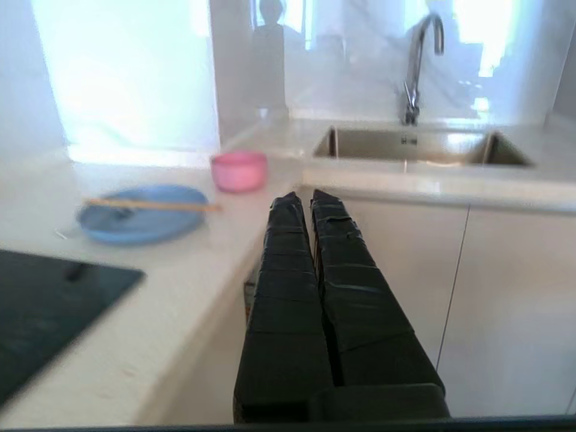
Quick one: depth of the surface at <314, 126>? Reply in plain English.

The depth is 132.4 cm.

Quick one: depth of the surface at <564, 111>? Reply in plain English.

The depth is 117.5 cm.

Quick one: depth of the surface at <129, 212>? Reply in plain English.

The depth is 65.0 cm.

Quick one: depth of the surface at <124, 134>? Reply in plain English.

The depth is 94.9 cm.

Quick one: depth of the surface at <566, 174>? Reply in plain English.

The depth is 81.4 cm.

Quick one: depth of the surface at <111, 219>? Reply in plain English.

The depth is 63.2 cm.

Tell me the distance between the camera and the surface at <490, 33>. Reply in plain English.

Approximately 120.0 cm.

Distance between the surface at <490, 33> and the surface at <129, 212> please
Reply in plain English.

Roughly 117.6 cm in a straight line.

